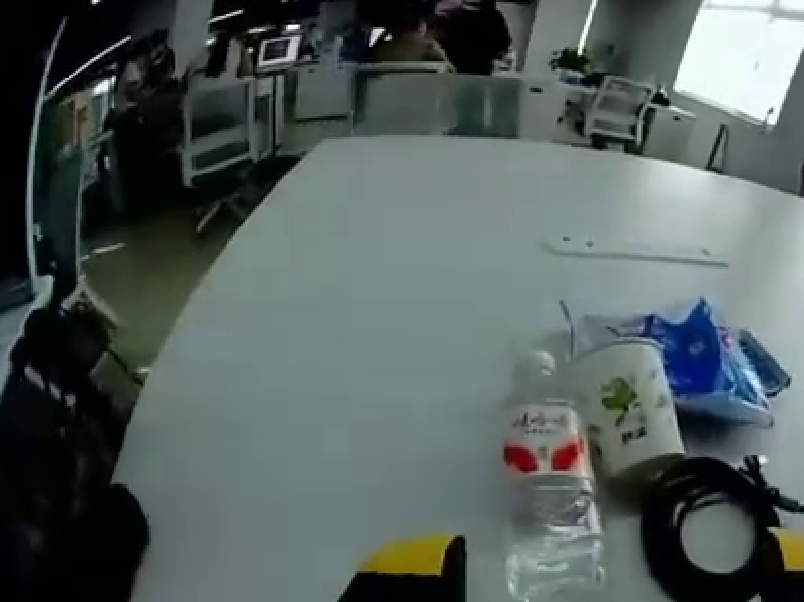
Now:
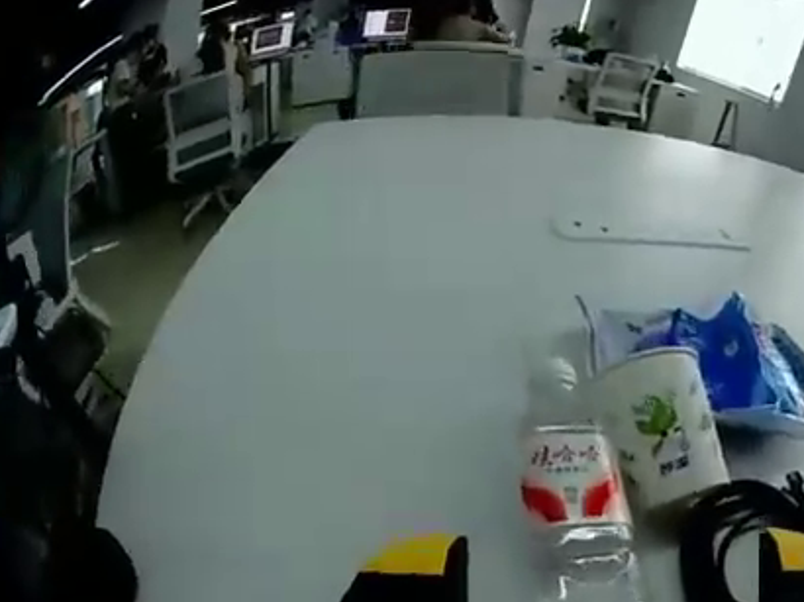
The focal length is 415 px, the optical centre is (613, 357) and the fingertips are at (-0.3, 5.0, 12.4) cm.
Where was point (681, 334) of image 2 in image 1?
[653, 336]
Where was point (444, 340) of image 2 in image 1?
[440, 336]
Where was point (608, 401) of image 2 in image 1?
[581, 382]
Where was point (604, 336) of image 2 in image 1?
[583, 336]
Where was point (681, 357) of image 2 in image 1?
[645, 348]
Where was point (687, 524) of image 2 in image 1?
[650, 496]
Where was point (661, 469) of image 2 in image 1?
[622, 438]
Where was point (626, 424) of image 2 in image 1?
[594, 402]
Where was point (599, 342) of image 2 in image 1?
[577, 341]
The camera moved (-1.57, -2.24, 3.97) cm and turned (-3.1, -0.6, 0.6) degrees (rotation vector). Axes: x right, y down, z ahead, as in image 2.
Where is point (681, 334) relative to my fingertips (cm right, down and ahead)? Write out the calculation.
In image 1: (653, 336)
Lens distortion: small
With the camera's turn undone = (653, 336) rotated by (3.1, 0.6, -0.6) degrees = (657, 313)
Shift in x = 657 − 681 = -24 px
Pixels from centre = 657 − 613 = 44 px
Depth = (focal length × move right − pixels from centre × move ahead) / shift = (415 × (-1.57) − 44 × 3.97) / (-24) = (-651.55 − 174.68) / (-24) = -826.23 / (-24) = 34.4 cm
Right of the camera = (x − centre x) × depth / focal length = (681 − 613) × 34.4 / 415 = 5.6 cm
Down from the camera = (y − centre y) × depth / focal length = (334 − 357) × 34.4 / 415 = -1.9 cm
From the fingertips = (right, down, depth) − fingertips = (5.6, -1.9, 34.4) − (-0.3, 5.0, 12.4) = (5.9, -6.9, 22.0) cm
Is that point where the fingertips would close? no
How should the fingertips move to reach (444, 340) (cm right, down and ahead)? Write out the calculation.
In image 1: (440, 336)
Lens distortion: small
With the camera's turn undone = (440, 336) rotated by (3.1, 0.6, -0.6) degrees = (444, 315)
Shift in y = 315 − 340 = -25 px
Pixels from centre = 315 − 357 = -42 px
Depth = (focal length × move down − pixels from centre × move ahead) / shift = (415 × (-2.24) − (-42) × 3.97) / (-25) = (-929.6 − (-166.74)) / (-25) = -762.86 / (-25) = 30.5 cm
Right of the camera ≈ -13.3 cm
Down from the camera ≈ -1.3 cm
From the fingertips = (right, down, depth) − fingertips = (-13.3, -1.3, 30.5) − (-0.3, 5.0, 12.4) = (-13.0, -6.3, 18.1) cm
Is that point where the fingertips would close? no
